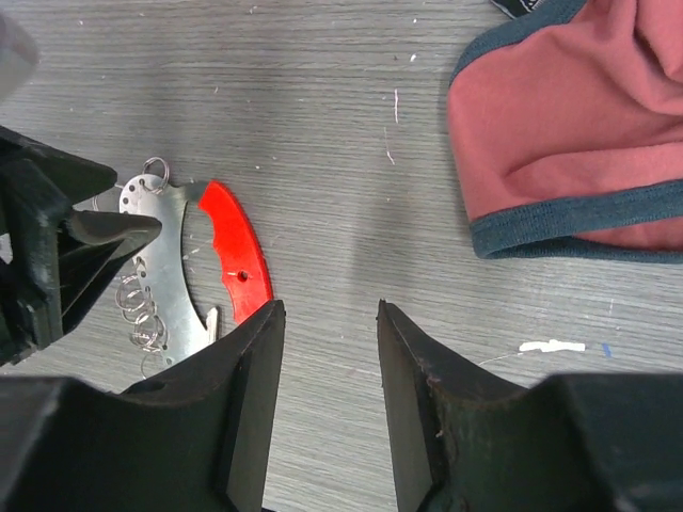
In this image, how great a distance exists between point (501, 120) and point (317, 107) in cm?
9.6

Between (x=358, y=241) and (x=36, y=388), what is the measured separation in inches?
8.13

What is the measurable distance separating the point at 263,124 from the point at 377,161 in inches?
2.75

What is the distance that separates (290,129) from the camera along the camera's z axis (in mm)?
235

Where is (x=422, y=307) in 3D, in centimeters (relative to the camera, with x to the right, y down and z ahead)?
(4.8, 2.6, 23.3)

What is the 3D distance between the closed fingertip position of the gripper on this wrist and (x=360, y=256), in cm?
9.1

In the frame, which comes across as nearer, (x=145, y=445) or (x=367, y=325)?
(x=145, y=445)

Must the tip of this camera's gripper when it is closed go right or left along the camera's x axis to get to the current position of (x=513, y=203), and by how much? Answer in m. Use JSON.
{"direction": "right", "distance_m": 0.077}

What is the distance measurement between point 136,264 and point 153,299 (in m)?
0.026

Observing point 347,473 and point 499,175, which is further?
point 347,473

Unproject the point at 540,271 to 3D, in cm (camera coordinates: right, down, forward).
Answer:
(10.5, 0.5, 21.4)

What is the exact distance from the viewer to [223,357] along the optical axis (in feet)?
0.303

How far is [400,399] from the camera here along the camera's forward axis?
9.5 centimetres

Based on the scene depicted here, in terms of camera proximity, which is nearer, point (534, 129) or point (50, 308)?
point (50, 308)

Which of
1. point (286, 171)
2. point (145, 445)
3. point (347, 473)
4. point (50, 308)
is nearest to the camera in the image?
point (145, 445)

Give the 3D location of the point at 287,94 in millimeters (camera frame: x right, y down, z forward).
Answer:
(-27, -93, 233)

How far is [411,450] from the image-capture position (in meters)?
0.082

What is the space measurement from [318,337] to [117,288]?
0.145 metres

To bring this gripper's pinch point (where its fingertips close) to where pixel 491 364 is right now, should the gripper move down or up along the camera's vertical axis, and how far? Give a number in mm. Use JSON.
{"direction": "down", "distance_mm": 39}

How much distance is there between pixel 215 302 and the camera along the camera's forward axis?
0.266 metres

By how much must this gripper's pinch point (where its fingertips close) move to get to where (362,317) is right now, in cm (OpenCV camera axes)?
(1.7, 1.5, 9.3)

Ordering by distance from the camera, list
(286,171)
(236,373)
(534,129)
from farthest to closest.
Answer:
(286,171) → (534,129) → (236,373)

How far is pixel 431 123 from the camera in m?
0.216

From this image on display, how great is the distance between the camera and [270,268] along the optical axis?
0.253 metres

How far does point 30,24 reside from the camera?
0.268 m

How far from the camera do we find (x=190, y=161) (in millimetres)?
255

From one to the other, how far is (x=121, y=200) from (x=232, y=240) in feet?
0.269
